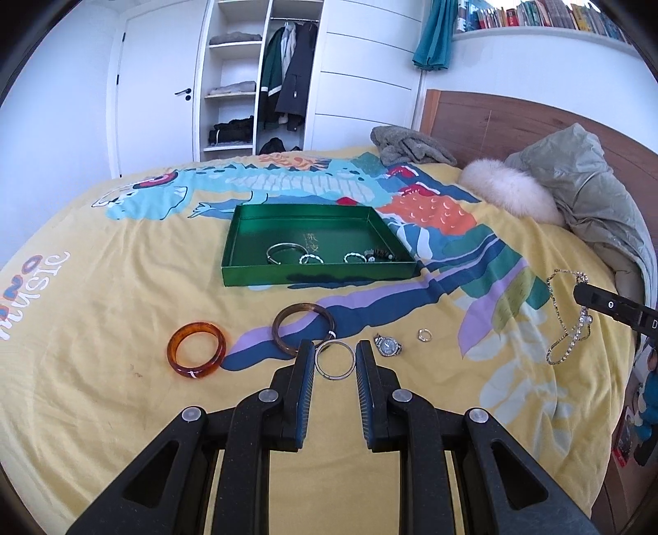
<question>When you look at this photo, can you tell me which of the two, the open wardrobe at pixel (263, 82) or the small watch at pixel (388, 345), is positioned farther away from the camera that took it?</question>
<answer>open wardrobe</answer>
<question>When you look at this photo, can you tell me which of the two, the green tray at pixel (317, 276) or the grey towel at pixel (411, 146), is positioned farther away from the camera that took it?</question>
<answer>grey towel</answer>
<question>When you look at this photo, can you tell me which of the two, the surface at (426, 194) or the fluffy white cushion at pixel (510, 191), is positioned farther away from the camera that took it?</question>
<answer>surface at (426, 194)</answer>
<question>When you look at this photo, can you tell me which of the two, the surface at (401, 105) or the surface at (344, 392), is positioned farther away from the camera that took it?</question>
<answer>surface at (401, 105)</answer>
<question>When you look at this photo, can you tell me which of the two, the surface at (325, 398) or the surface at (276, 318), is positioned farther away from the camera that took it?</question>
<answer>surface at (276, 318)</answer>
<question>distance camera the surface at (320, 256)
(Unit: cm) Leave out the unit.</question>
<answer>42.8</answer>
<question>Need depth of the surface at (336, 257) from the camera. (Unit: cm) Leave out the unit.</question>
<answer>43.2</answer>
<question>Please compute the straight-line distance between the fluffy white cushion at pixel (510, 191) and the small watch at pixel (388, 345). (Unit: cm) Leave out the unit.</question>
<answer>51.3</answer>
